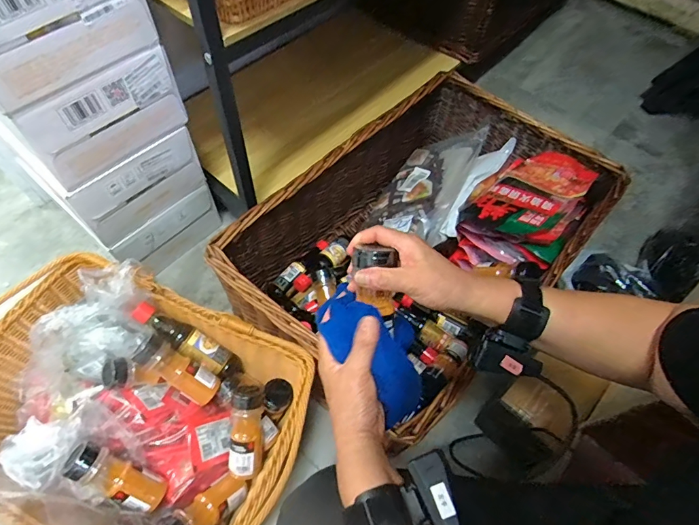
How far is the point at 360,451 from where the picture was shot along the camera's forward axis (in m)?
0.376

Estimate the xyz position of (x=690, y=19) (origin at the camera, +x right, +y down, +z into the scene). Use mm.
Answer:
(1295, -922, 1614)

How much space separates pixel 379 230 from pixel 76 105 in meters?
0.485

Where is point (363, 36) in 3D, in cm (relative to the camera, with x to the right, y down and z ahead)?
(3.9, -63.9, 120.3)

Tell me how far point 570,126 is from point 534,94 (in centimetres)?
15.4

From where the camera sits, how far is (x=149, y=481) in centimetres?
58.7

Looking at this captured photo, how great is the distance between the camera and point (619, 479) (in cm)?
59.6

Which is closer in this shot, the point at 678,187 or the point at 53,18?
the point at 53,18

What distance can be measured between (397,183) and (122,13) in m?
0.622

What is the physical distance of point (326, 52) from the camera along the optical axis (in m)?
1.226

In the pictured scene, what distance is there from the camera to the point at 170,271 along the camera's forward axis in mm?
946

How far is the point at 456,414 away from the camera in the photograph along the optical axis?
80.5 cm

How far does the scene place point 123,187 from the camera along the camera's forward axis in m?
0.749

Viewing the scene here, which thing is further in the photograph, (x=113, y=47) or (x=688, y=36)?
(x=688, y=36)

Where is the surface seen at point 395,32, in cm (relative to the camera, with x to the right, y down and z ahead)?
(13.1, -65.3, 120.8)

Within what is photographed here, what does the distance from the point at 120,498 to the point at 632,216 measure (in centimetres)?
123.9

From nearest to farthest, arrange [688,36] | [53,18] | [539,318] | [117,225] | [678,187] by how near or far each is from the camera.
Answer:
[539,318], [53,18], [117,225], [678,187], [688,36]

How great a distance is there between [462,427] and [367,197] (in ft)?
1.804

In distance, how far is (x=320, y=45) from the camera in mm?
1217

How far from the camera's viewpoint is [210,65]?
607 mm

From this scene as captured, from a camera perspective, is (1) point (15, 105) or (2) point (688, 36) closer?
(1) point (15, 105)

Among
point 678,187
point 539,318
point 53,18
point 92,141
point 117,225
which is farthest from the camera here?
point 678,187

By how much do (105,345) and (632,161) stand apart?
1.379 metres
